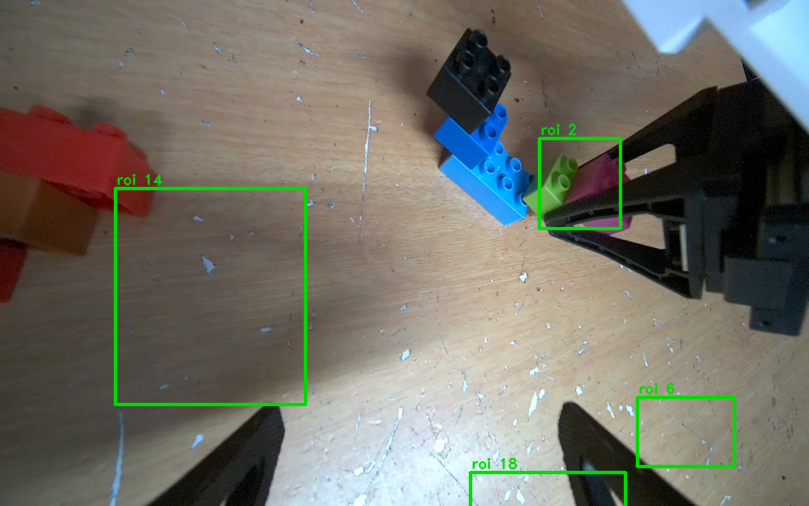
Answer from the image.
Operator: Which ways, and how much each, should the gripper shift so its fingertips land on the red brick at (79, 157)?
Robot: 115 millimeters to the left, 72 millimeters up, 39 millimeters forward
